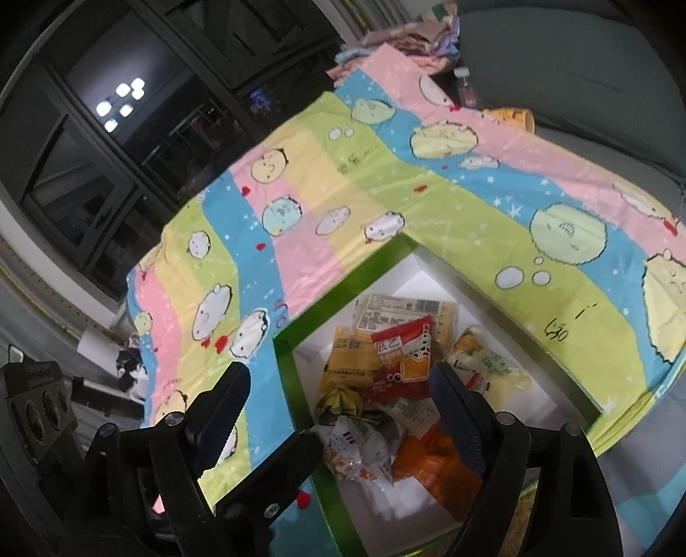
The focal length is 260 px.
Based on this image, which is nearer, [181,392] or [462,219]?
[462,219]

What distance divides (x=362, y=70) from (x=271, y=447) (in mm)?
853

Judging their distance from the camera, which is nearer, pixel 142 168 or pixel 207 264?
pixel 207 264

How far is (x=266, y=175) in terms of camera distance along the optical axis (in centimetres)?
61.1

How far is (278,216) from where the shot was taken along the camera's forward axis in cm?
62.5

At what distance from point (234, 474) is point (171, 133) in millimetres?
1433

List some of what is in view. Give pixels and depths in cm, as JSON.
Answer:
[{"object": "green-yellow packet", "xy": [489, 364], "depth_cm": 18.5}, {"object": "yellow cup", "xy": [510, 118], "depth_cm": 39.0}, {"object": "small bottle", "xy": [465, 90], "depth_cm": 46.1}, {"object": "red packet", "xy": [403, 356], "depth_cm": 23.0}]

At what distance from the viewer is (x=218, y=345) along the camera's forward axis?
1.652ft

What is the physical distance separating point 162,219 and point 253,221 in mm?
826

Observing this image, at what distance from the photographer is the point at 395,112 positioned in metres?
0.52

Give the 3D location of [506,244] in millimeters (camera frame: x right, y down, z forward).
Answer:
(209, -61, 283)

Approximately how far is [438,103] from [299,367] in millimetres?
683

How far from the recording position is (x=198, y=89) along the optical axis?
85.3 centimetres

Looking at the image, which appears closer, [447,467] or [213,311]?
[447,467]

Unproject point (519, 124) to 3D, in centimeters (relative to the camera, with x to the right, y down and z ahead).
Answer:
(38.0, -36.0, 38.1)

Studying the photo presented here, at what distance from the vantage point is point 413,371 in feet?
0.67

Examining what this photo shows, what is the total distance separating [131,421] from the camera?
122.9 centimetres

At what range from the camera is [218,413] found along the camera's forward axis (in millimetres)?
76
